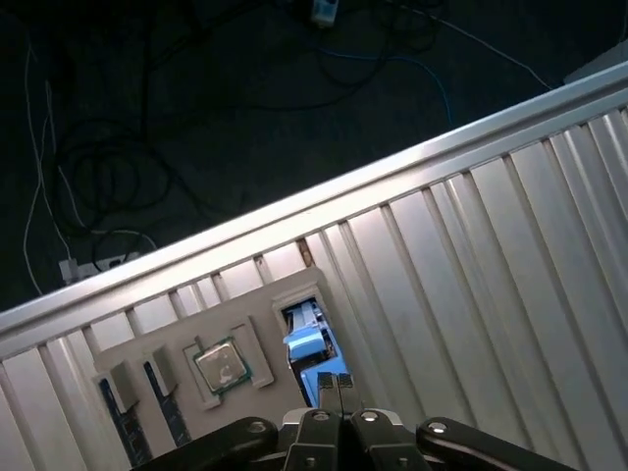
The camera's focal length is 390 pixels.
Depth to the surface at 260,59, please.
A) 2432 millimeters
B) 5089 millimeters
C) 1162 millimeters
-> C)
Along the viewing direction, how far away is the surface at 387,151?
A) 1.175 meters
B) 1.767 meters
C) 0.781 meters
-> A)
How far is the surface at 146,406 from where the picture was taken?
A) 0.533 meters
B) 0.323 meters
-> B)
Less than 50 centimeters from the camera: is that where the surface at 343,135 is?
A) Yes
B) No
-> B)
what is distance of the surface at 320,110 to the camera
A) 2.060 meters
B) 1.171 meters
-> B)
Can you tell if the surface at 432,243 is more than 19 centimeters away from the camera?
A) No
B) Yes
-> B)
